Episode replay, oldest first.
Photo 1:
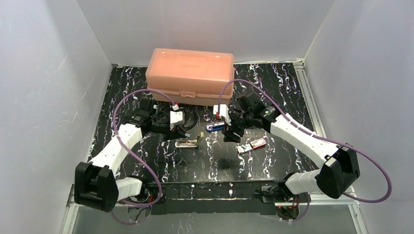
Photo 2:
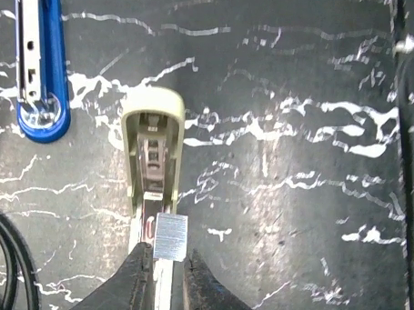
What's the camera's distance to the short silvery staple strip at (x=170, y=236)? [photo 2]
Approximately 15.0 cm.
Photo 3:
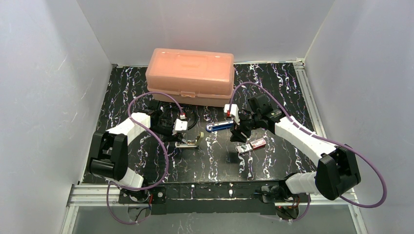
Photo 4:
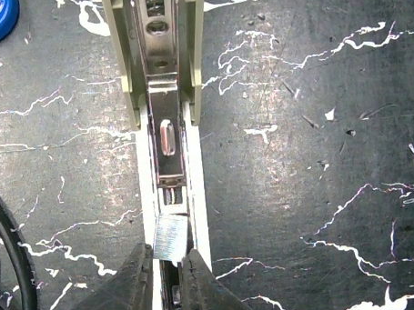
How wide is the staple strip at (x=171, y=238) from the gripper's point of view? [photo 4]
Approximately 1.2 cm.
